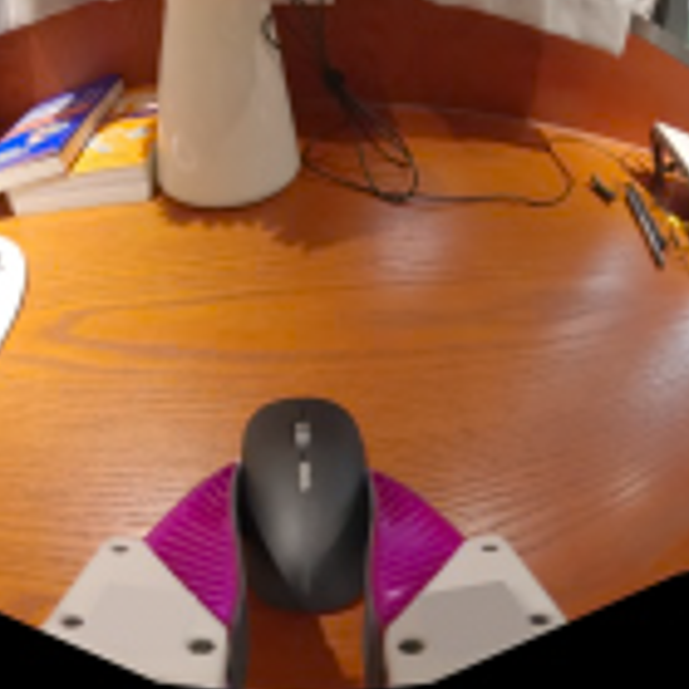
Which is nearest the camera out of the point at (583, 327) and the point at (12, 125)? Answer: point at (583, 327)
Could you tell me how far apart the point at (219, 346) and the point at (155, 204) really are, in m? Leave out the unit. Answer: 0.171
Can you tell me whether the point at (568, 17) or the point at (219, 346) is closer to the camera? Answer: point at (219, 346)
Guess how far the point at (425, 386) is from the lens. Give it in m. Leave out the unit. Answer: 0.247
